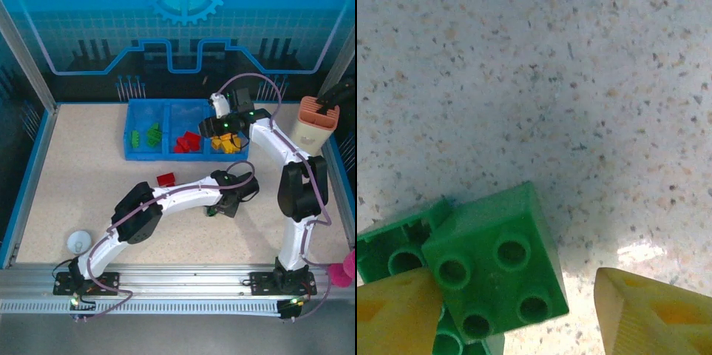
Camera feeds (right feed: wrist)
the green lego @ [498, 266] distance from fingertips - 0.8in.
